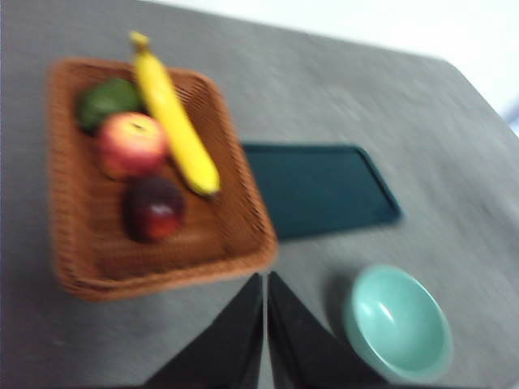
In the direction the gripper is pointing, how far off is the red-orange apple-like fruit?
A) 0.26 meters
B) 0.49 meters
A)

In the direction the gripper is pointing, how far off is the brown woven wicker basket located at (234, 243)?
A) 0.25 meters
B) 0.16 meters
A)

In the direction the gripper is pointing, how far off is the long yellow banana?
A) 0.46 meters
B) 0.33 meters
B)

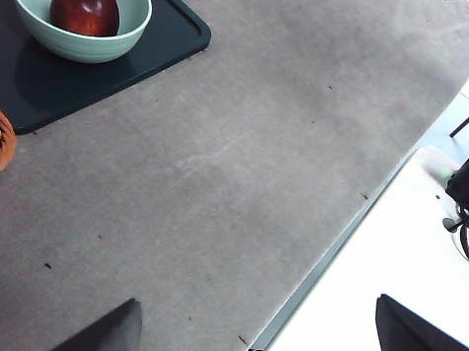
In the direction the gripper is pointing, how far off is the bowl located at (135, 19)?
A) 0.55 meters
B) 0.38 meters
B)

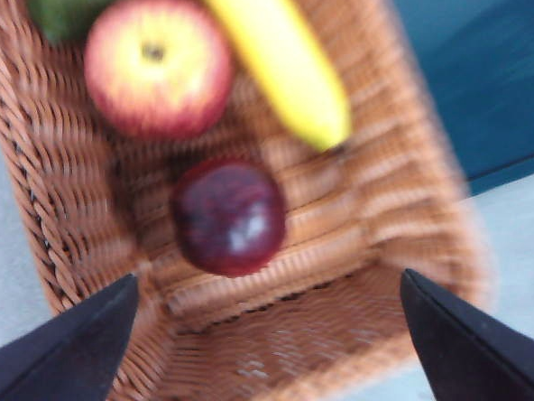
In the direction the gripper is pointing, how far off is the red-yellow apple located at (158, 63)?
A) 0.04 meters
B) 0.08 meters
B)

